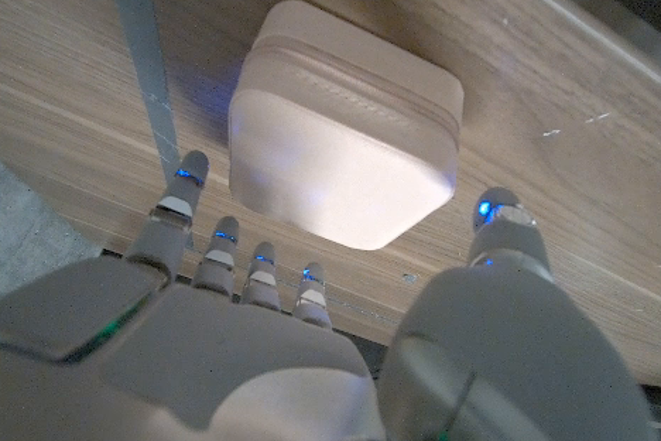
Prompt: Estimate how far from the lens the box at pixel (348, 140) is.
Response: 116 millimetres

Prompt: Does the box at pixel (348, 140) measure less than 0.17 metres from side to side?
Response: Yes

